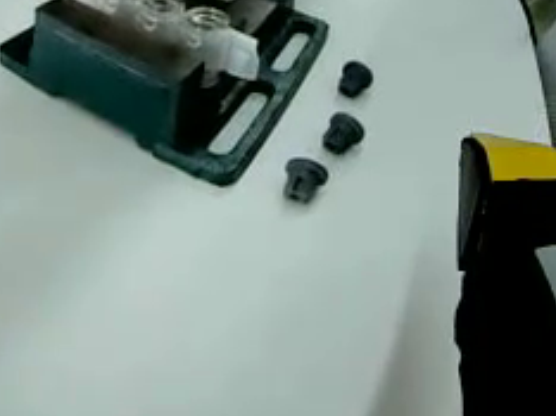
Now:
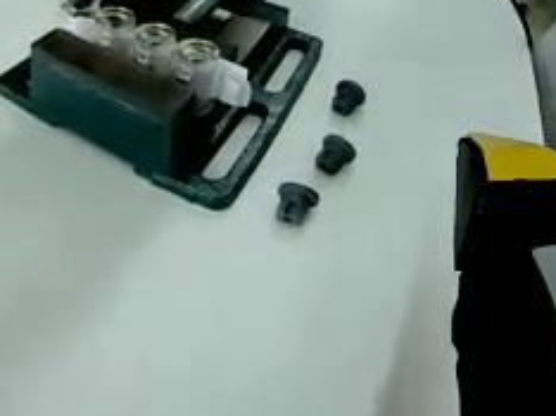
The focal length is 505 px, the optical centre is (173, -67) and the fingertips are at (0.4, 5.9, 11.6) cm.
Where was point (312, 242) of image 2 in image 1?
[318, 221]
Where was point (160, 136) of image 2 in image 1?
[166, 104]
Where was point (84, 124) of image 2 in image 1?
[86, 94]
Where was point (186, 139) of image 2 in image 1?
[192, 111]
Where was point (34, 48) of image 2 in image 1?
[38, 14]
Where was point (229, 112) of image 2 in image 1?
[236, 86]
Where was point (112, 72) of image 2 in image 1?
[119, 38]
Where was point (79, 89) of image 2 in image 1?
[84, 54]
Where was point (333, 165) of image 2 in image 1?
[341, 143]
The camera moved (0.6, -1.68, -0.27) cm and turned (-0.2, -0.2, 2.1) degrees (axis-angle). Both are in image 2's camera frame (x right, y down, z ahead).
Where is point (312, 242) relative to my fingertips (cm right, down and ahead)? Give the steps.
In image 1: (318, 221)
Lens distortion: too large to triangulate
Estimated depth: about 18.1 cm
Right of the camera: about 6.0 cm
Down from the camera: about 13.3 cm
Offset = (right, down, depth) - fingertips = (6.0, 13.3, 18.1) - (0.4, 5.9, 11.6) = (5.6, 7.4, 6.5) cm
Would closing now pinch that exact spot? no
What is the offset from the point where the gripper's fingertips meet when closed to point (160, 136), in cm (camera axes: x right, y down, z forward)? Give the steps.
In image 1: (166, 104)
Lens distortion: too large to triangulate
Estimated depth: about 20.0 cm
Right of the camera: about -0.6 cm
Down from the camera: about 8.6 cm
Offset = (right, down, depth) - fingertips = (-0.6, 8.6, 20.0) - (0.4, 5.9, 11.6) = (-1.0, 2.7, 8.4) cm
Would closing now pinch that exact spot? no
